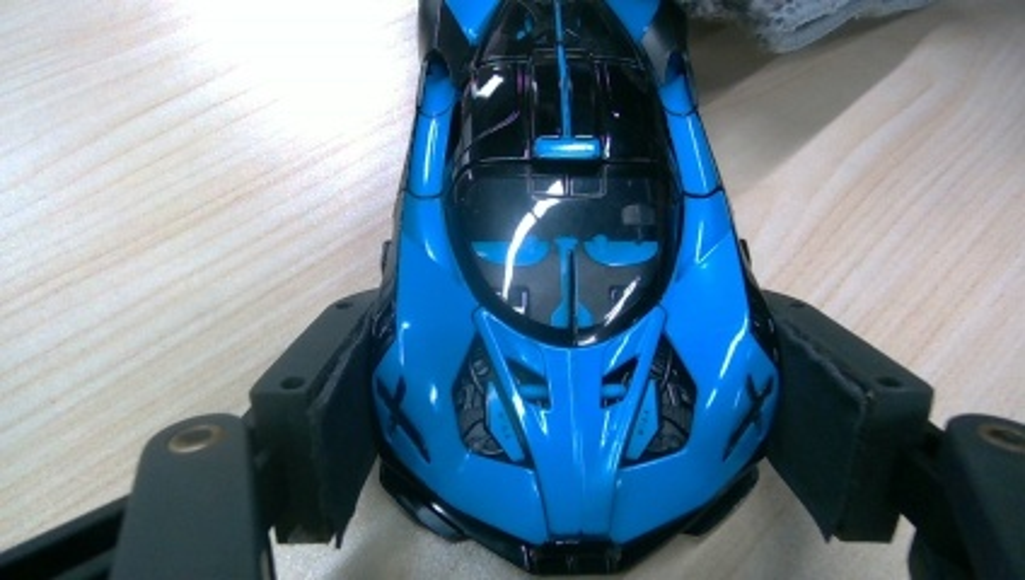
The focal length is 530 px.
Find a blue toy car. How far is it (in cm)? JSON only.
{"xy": [574, 390], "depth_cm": 7.4}
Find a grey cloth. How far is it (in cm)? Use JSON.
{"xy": [789, 22], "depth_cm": 13.3}
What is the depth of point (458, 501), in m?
0.072
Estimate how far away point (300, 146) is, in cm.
14.1
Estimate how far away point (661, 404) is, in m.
0.075
